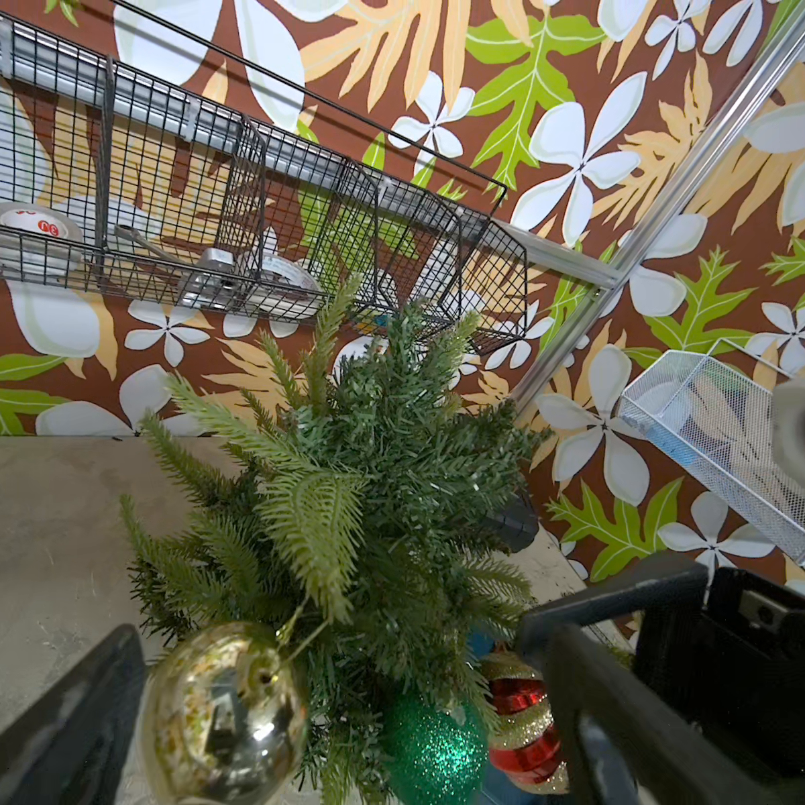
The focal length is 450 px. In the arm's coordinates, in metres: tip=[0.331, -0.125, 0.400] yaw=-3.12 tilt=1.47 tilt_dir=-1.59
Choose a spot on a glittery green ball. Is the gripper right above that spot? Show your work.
Glittery green ball: at (434, 748)
Spot straight below the gripper: below the image
Gap right in the image: about 0.098 m
Gap up in the image: about 0.041 m
Image right, in the arm's axes = (cos(yaw), sin(yaw)) = (cos(-3.12), sin(-3.12)) = (-1.000, -0.022)
Image up, in the arm's axes = (-sin(yaw), cos(yaw)) = (0.022, -1.000)
Move = gap right * image right + gap up * image up = 0.098 * (-1.000, -0.022) + 0.041 * (0.022, -1.000) = (-0.097, -0.043) m
New position = tip + move = (0.331, -0.125) + (-0.097, -0.043) = (0.234, -0.168) m
Distance to move = sqrt((-0.097)^2 + (-0.043)^2) = 0.106 m
Lined up (within 0.02 m)? 0.106 >= 0.02, so no
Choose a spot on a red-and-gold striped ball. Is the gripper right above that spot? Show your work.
Red-and-gold striped ball: at (523, 726)
Spot straight below the gripper: below the image
Gap right in the image: about 0.152 m
Gap up in the image: about 0.058 m
Image right, in the arm's axes = (cos(yaw), sin(yaw)) = (cos(-3.12), sin(-3.12)) = (-1.000, -0.022)
Image up, in the arm's axes = (-sin(yaw), cos(yaw)) = (0.022, -1.000)
Move = gap right * image right + gap up * image up = 0.152 * (-1.000, -0.022) + 0.058 * (0.022, -1.000) = (-0.151, -0.061) m
New position = tip + move = (0.331, -0.125) + (-0.151, -0.061) = (0.180, -0.186) m
Distance to move = sqrt((-0.151)^2 + (-0.061)^2) = 0.163 m
Lined up (within 0.02 m)? 0.163 >= 0.02, so no
